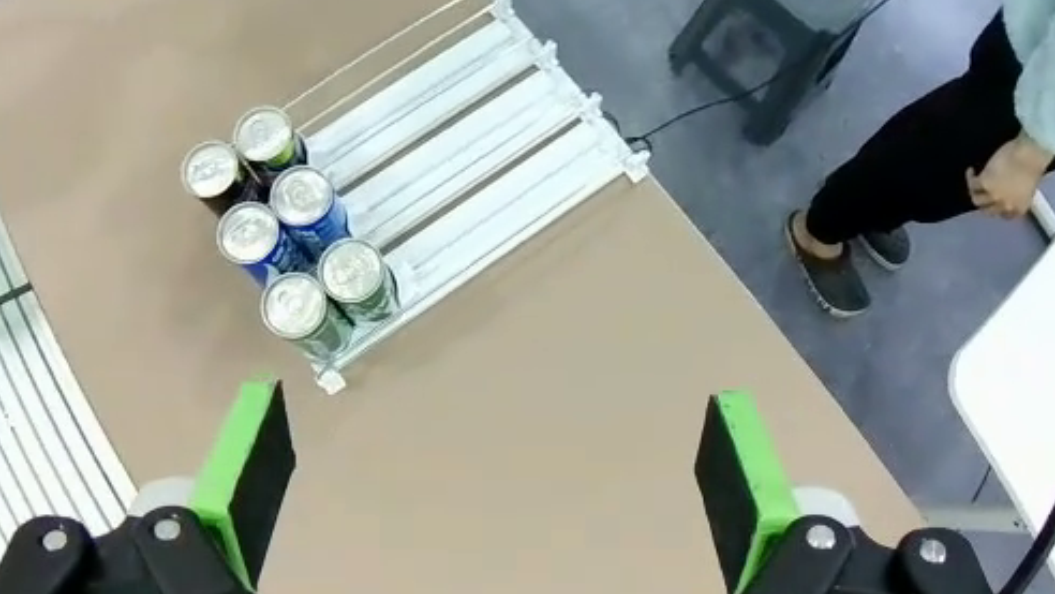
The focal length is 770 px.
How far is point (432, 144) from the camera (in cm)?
77.4
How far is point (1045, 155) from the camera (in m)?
0.762
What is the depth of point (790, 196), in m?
1.735
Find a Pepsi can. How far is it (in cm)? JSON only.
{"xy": [303, 202], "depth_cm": 60.9}
